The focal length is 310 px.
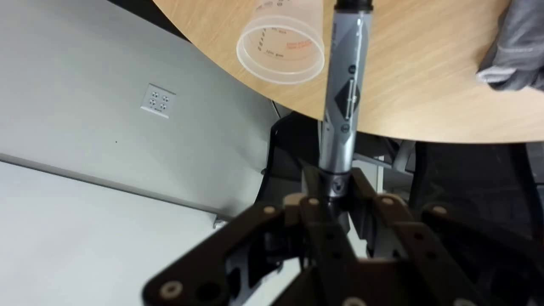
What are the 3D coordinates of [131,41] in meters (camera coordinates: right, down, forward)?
(-0.592, -0.466, 1.288)

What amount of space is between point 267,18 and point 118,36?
47.77 inches

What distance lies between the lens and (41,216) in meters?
1.03

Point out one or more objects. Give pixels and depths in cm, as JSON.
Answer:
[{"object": "marker", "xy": [346, 85], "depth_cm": 13.6}]

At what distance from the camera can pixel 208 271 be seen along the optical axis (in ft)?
0.29

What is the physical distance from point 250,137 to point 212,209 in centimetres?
38.0

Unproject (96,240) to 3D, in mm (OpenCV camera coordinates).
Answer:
(-629, 307, 1104)

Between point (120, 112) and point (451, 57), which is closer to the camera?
point (451, 57)

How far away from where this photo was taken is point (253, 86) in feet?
1.89

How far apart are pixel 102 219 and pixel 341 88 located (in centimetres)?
121.2

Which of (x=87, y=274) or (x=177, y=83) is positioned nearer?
(x=87, y=274)

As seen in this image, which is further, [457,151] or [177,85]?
[177,85]

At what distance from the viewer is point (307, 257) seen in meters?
0.11

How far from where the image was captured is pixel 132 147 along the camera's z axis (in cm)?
121.1

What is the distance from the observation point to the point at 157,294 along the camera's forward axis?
7.9 centimetres

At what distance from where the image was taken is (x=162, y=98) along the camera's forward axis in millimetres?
1300

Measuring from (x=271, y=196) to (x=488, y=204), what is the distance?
0.73m

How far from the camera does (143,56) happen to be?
1.30 metres
